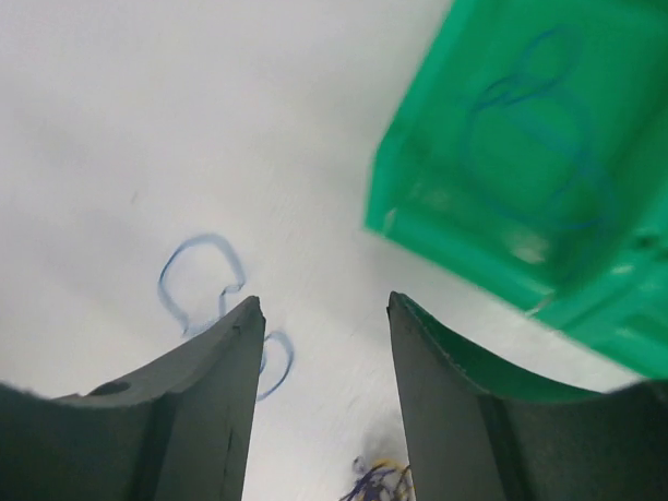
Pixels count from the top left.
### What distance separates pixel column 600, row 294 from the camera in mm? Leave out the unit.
185

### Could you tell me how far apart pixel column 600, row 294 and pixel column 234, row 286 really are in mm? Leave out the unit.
227

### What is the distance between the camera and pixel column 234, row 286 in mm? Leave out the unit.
311

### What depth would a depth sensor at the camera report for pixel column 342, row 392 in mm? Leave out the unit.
291

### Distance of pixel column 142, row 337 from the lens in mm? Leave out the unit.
335

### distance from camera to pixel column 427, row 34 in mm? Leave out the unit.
266

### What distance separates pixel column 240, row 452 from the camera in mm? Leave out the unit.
109

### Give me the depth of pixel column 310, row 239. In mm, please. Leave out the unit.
293

